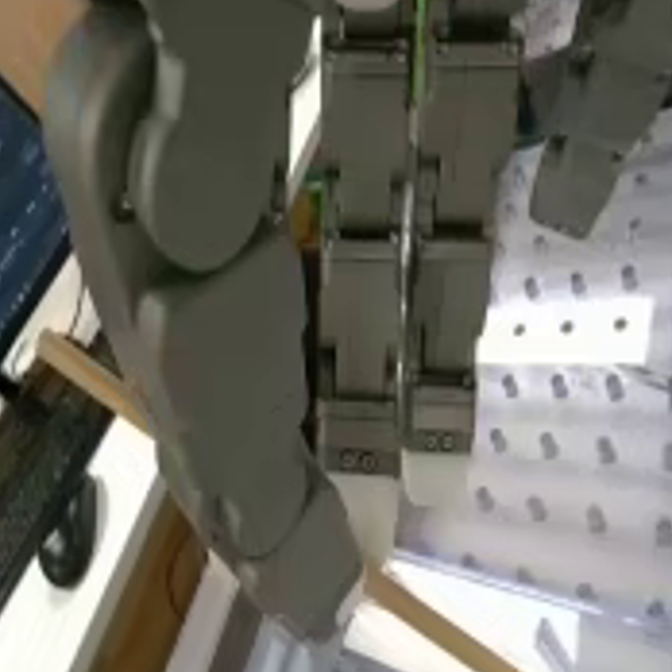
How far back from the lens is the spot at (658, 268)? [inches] 10.2 inches.
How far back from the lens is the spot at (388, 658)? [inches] 9.4 inches.
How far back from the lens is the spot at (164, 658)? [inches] 57.1 inches.
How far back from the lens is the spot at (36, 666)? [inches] 19.9 inches.
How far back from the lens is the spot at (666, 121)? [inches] 11.8 inches.
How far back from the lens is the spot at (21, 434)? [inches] 30.6 inches.
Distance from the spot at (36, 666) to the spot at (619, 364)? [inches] 21.7 inches.
